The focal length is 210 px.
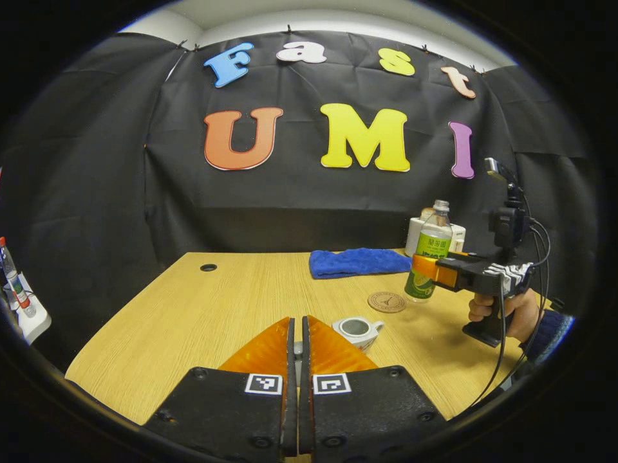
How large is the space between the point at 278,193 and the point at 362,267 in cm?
38.8

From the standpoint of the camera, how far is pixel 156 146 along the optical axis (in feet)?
1.915

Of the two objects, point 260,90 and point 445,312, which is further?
point 260,90

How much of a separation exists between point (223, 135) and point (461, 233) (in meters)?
0.884

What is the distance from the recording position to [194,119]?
607 mm

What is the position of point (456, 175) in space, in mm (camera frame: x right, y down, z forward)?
(625, -272, 677)

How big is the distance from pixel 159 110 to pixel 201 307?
2.888 ft

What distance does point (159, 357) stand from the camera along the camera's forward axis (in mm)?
191

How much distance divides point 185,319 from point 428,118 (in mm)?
1102

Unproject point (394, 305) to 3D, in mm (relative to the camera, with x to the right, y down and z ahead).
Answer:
(189, 179, 393)

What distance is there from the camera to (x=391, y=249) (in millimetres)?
751

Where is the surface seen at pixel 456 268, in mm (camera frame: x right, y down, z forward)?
(189, 51, 209)

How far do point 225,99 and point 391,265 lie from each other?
0.921 m

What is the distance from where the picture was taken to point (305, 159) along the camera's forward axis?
0.677 metres

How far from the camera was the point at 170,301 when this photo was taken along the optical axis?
0.358 m

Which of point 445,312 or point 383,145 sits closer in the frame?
point 445,312

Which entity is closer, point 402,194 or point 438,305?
point 438,305

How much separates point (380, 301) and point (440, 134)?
2.610 ft

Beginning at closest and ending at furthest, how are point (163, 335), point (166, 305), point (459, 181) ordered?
point (163, 335) → point (166, 305) → point (459, 181)

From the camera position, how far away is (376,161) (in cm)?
67.6

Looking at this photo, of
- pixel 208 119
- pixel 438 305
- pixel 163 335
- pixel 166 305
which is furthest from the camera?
pixel 208 119

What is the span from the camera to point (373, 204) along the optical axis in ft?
2.311

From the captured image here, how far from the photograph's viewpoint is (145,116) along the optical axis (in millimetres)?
499
